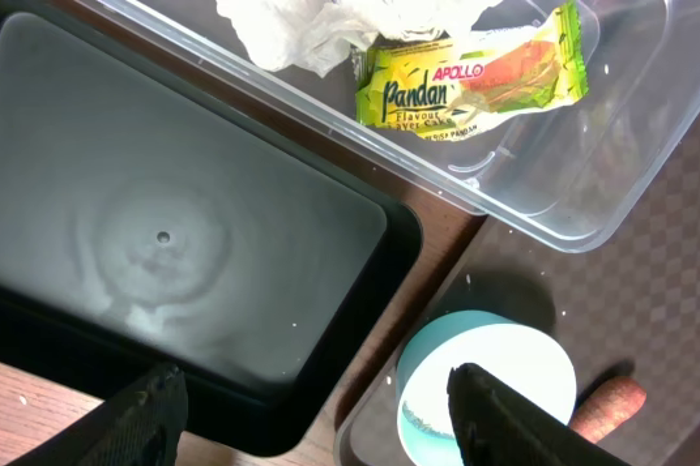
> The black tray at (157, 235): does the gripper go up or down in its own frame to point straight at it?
Down
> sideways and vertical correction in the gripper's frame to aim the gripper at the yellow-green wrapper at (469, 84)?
Right 9.2 centimetres / up 4.3 centimetres
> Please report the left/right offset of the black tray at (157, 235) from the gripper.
Left 9.9 centimetres
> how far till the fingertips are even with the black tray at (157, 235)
16.9 centimetres
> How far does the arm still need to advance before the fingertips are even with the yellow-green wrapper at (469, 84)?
19.3 centimetres
